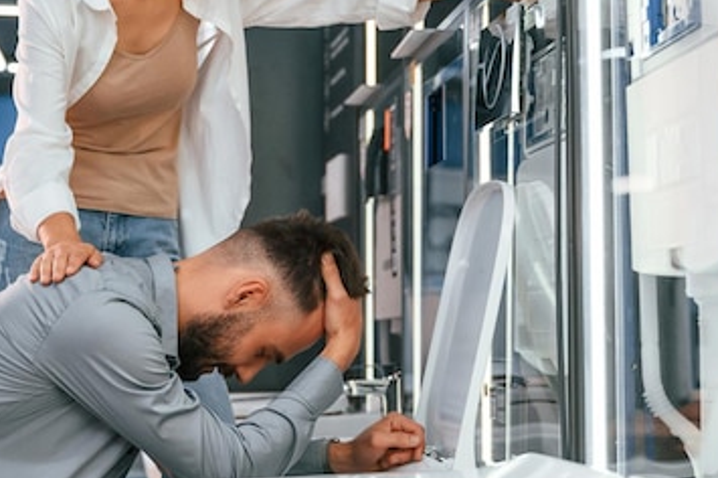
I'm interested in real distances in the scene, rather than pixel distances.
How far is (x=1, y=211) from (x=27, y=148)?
9.6 inches

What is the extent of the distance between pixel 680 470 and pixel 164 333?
2.54 feet

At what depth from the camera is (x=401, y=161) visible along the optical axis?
439cm

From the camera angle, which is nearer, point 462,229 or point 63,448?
point 63,448

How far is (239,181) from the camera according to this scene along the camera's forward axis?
2530mm

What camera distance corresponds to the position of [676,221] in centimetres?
203

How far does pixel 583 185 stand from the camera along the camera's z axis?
2345mm

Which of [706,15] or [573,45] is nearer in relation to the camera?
[706,15]

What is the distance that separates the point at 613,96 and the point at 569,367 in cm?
44

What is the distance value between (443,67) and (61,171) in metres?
1.62

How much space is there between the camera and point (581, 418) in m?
2.34

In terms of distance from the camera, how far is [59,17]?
2356 millimetres

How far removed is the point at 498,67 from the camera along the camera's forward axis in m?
2.91

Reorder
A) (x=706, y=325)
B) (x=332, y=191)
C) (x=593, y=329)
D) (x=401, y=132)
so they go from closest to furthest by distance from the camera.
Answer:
(x=706, y=325)
(x=593, y=329)
(x=401, y=132)
(x=332, y=191)

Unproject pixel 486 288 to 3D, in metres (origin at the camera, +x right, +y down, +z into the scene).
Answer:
(0.16, 0.06, 1.91)

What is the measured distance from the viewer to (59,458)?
170cm

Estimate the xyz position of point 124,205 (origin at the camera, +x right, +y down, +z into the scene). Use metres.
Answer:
(-0.38, -0.05, 2.46)

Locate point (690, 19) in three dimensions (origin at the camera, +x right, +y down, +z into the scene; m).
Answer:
(0.43, -0.29, 1.96)

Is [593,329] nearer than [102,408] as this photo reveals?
No

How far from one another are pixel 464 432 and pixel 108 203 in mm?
845

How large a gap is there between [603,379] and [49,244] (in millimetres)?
863

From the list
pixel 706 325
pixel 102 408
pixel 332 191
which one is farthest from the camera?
pixel 332 191

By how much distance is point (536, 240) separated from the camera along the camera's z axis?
2669mm
